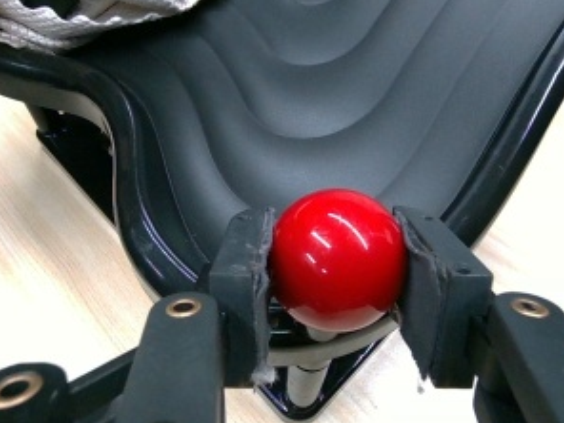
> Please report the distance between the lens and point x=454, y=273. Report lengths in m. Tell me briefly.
The camera is 0.070 metres from point x=454, y=273.
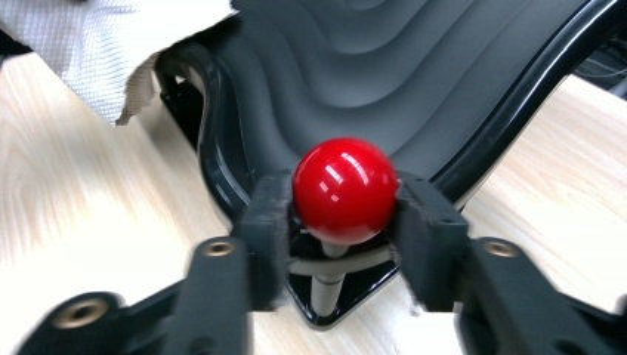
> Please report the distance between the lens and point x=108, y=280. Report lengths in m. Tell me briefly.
The camera is 0.216 metres from point x=108, y=280.
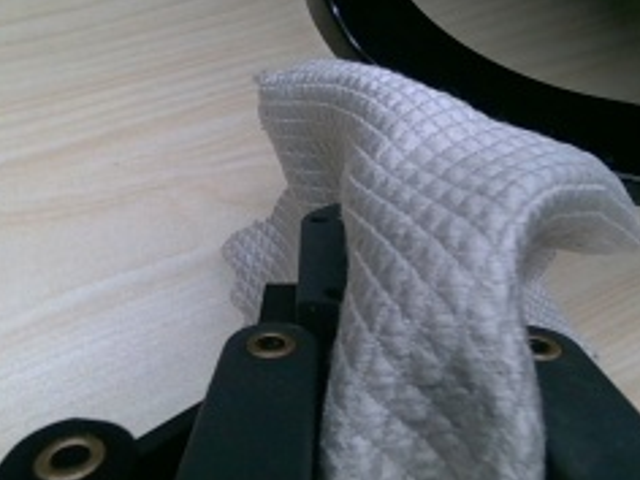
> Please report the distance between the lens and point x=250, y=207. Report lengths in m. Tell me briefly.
The camera is 0.205 metres from point x=250, y=207.
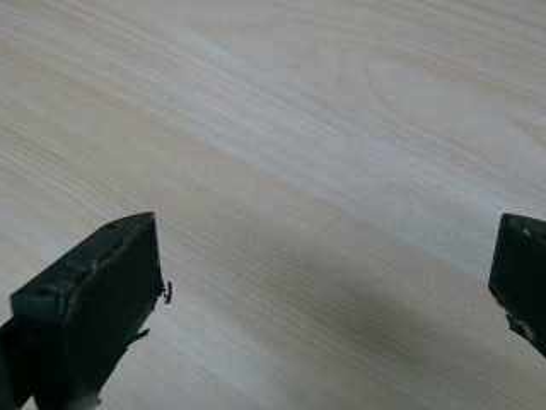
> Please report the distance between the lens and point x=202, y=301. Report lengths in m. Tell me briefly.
The camera is 0.152 metres from point x=202, y=301.
